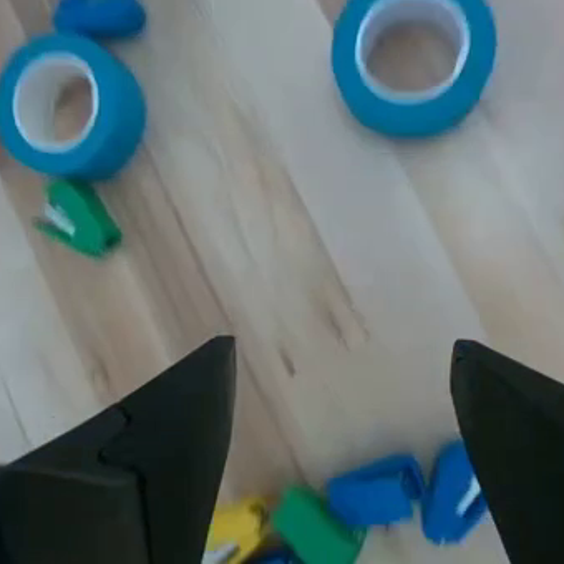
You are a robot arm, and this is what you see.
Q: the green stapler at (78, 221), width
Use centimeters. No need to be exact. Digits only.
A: 4
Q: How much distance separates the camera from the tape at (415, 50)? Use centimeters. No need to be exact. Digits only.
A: 22
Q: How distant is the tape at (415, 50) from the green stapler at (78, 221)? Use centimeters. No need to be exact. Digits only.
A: 16
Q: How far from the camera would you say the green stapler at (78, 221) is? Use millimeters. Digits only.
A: 241
